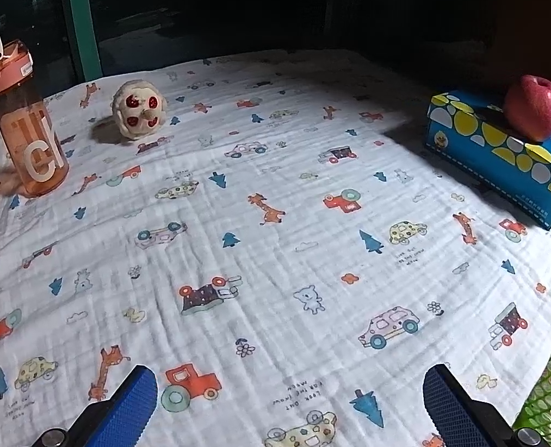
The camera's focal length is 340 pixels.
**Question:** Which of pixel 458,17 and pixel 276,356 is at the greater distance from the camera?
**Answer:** pixel 458,17

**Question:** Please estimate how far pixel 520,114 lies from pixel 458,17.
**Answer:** 15.7 inches

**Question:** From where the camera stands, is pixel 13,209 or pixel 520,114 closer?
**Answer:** pixel 520,114

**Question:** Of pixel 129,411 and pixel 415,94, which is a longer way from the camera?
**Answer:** pixel 415,94

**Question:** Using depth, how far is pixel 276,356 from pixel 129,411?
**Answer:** 6.3 inches

